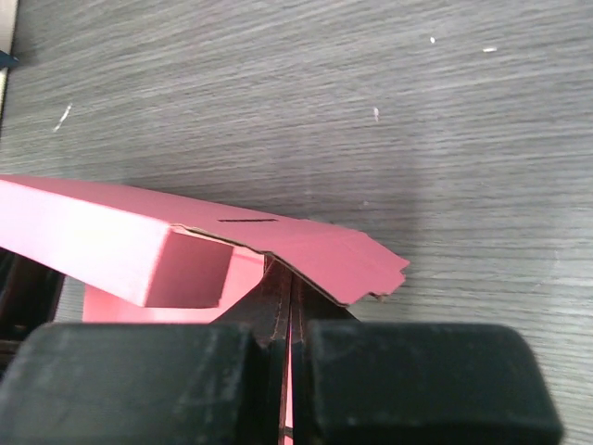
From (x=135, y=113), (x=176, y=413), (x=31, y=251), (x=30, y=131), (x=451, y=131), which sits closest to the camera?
(x=176, y=413)

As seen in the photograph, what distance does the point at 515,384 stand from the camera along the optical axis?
0.103 feet

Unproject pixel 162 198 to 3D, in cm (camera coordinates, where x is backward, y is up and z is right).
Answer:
(-15.9, 1.0, -6.0)

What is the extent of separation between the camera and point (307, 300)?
95 mm

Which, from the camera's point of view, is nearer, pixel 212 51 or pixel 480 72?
pixel 480 72

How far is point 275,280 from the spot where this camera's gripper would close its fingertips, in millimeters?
37

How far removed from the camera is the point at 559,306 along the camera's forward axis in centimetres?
12.9

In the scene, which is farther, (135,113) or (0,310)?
(135,113)

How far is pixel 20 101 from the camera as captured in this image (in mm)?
262

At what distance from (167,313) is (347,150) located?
0.443ft

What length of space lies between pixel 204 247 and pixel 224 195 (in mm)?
85

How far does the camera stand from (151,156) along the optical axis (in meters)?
0.210

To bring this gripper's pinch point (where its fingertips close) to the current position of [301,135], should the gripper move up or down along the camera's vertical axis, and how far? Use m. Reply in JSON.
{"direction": "up", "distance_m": 0.058}

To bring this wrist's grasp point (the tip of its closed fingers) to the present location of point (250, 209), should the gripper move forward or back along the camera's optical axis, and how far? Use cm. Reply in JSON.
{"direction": "forward", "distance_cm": 3.3}

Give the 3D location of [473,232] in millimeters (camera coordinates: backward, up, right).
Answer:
(-140, -4, 68)

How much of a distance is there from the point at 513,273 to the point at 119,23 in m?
0.249

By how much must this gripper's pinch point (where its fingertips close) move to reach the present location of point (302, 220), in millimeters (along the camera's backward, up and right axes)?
(-18, 19, 5)

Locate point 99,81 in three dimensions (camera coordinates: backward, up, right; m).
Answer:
(-0.226, 0.089, -0.125)

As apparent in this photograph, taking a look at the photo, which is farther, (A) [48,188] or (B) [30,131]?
(B) [30,131]

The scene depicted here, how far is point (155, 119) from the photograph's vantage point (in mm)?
208

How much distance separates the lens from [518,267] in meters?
0.134

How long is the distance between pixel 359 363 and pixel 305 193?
0.459 ft

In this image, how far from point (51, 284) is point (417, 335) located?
19.3cm

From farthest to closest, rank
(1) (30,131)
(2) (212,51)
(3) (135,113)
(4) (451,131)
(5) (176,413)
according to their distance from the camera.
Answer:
(1) (30,131) → (3) (135,113) → (2) (212,51) → (4) (451,131) → (5) (176,413)

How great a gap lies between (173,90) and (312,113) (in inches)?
3.41

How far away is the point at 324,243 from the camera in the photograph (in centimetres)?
11.4

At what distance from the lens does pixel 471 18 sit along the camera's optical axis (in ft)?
0.450
